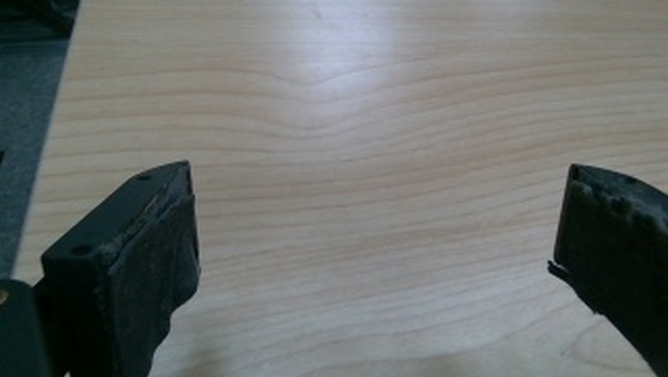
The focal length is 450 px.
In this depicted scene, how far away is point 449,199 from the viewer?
0.481 ft

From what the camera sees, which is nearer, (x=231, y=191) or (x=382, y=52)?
(x=231, y=191)

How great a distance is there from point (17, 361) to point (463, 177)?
0.435ft

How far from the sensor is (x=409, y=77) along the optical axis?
0.608 feet

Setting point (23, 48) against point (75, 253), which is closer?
point (75, 253)

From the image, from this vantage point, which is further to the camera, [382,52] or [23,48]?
[23,48]

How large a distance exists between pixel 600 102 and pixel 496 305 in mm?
117

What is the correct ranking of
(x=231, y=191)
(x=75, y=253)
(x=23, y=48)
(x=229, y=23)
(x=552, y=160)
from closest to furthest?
1. (x=75, y=253)
2. (x=231, y=191)
3. (x=552, y=160)
4. (x=229, y=23)
5. (x=23, y=48)

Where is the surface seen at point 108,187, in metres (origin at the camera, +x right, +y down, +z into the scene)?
(-0.067, 0.000, 0.133)

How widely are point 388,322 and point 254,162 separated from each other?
6.6cm

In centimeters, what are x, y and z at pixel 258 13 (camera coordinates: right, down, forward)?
(-3.4, -8.0, 20.2)

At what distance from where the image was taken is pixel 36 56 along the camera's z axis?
1.175 m

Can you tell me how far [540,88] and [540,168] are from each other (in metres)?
0.050

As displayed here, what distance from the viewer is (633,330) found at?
0.079m

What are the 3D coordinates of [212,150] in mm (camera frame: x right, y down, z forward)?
(-40, -13, 148)

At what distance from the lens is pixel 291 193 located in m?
0.140

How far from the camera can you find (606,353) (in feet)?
0.399

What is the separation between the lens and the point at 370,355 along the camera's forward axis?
0.113 meters

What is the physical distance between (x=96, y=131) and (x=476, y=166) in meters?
0.129

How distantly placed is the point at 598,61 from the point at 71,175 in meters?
0.227

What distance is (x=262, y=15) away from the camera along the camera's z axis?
0.200 metres

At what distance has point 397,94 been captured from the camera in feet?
0.582

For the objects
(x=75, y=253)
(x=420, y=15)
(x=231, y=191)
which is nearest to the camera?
(x=75, y=253)
